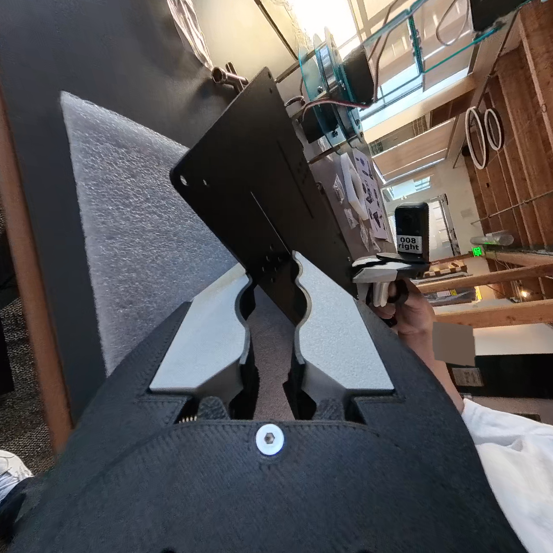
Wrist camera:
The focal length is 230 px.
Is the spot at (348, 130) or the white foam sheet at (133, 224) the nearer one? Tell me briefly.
The nearer one is the white foam sheet at (133, 224).
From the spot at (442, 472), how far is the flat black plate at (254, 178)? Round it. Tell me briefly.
I'd say 12 cm.
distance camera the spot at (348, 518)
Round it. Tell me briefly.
The camera is 4 cm from the spot at (348, 518).
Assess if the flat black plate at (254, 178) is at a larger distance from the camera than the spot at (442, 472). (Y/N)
Y
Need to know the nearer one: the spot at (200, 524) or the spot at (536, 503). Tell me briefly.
Pretty sure it's the spot at (200, 524).
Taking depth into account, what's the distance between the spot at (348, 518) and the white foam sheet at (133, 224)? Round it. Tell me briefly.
roughly 12 cm
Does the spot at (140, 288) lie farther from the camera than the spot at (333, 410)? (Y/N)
Y
